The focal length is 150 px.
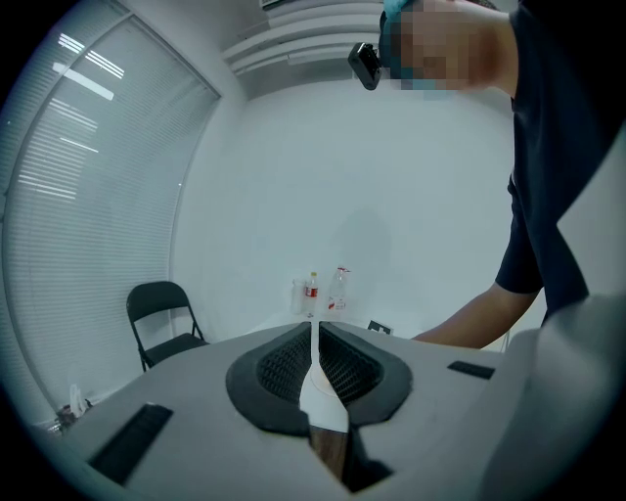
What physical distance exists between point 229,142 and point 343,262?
150.8 cm

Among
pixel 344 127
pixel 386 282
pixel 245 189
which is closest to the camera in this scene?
pixel 386 282

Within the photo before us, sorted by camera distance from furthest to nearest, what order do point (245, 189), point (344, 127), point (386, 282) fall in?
point (245, 189), point (344, 127), point (386, 282)

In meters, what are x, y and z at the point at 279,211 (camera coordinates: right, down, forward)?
(-0.221, -0.245, 0.908)

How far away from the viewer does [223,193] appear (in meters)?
1.060

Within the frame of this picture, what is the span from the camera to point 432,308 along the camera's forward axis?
63.4cm

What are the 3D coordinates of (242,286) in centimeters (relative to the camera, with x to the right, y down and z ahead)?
(-49.7, 24.9, 94.7)

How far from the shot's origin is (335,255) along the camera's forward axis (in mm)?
796

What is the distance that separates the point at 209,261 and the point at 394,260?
130.3 centimetres

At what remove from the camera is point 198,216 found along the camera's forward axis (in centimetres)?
100.3

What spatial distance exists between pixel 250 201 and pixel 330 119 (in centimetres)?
83.6

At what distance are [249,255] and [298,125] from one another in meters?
1.044

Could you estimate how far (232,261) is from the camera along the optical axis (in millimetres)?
978

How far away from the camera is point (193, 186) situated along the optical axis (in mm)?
910

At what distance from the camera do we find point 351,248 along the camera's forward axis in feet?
2.543

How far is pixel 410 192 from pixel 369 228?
0.321m

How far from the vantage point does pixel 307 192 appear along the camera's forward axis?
2.845 ft

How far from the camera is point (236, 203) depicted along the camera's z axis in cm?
101.1

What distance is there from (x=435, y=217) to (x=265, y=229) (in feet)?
3.319

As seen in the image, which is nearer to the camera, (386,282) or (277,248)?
(386,282)

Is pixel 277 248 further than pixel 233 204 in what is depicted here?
No

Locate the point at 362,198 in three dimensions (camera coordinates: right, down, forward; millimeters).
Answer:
(270, -292, 777)

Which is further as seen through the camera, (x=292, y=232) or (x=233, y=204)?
(x=233, y=204)
